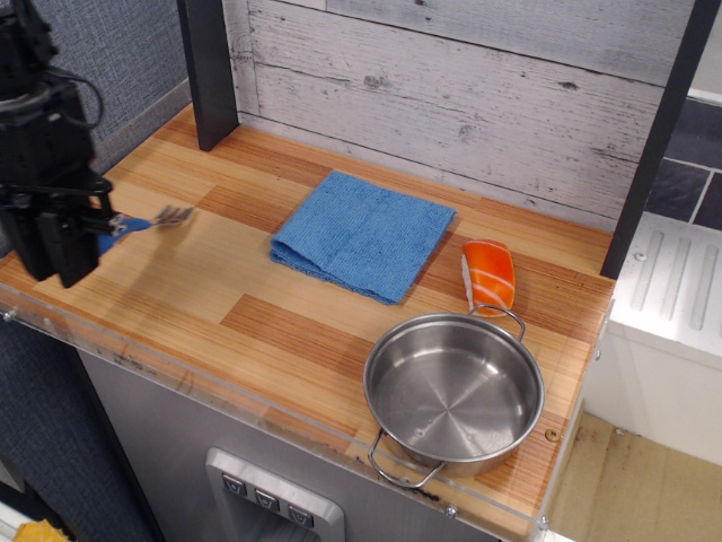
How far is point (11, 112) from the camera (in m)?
0.338
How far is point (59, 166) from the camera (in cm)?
37.2
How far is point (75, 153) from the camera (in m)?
0.381
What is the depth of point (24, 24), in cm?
32.8
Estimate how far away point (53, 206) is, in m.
0.372
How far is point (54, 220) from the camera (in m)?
0.366
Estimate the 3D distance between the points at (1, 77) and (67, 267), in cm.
10.5
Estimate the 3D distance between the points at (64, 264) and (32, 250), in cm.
2.7
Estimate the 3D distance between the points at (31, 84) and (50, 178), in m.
0.050
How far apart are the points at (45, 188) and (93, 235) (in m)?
0.044
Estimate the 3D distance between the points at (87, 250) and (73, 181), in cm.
5.2
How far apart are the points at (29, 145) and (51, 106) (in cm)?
2.4
